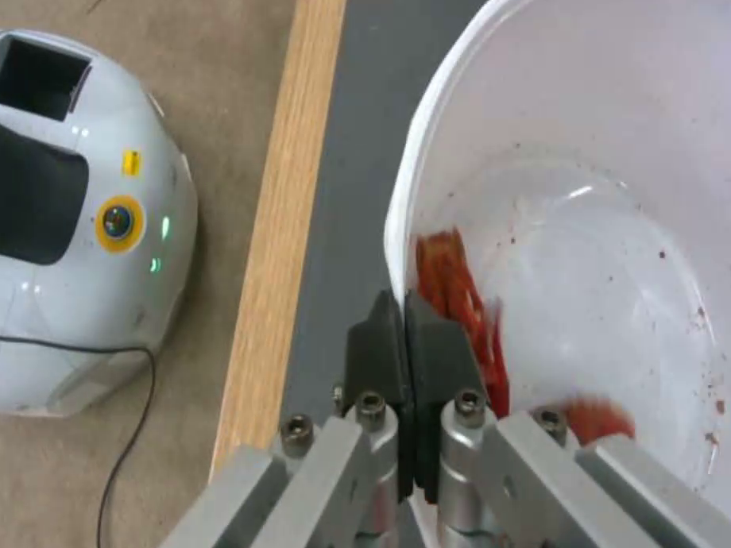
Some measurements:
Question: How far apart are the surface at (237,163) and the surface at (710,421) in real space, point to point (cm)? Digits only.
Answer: 105.5

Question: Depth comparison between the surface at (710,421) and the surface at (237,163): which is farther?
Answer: surface at (237,163)

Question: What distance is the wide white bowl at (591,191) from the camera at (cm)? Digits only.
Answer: 21.1

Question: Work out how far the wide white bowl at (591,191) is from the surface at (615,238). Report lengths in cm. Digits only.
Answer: 2.4

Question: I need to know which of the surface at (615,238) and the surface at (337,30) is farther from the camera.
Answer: surface at (337,30)

